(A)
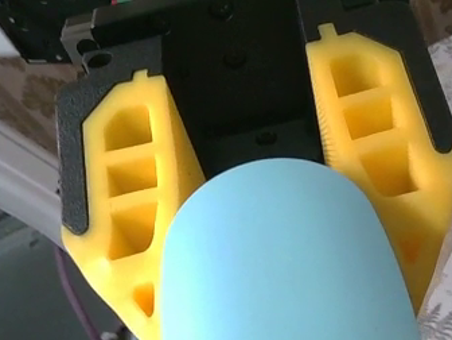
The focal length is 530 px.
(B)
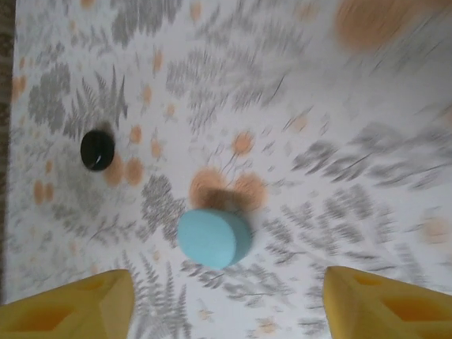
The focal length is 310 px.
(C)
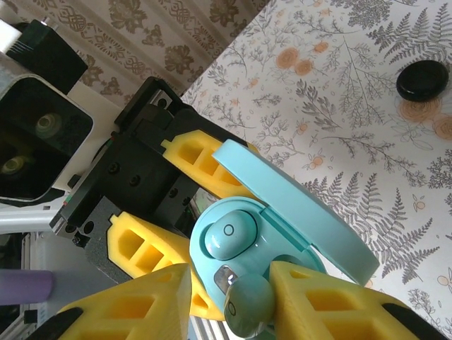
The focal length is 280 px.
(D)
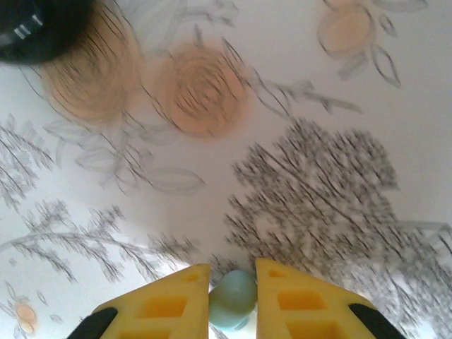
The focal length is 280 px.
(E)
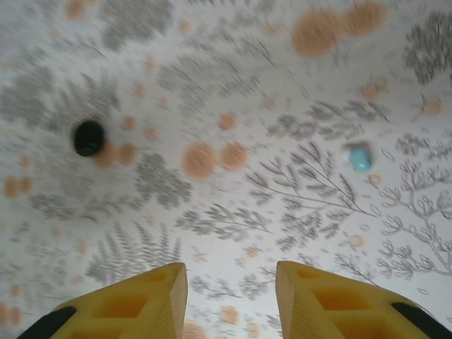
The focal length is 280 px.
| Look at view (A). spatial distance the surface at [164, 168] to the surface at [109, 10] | 2 in |
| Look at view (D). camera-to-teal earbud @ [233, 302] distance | 4 in |
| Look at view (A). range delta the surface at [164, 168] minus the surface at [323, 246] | 1 in |
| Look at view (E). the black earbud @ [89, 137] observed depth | 14 in |
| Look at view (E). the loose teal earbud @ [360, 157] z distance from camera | 9 in |
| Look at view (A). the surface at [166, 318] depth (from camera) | 3 in |
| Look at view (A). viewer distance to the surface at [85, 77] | 5 in |
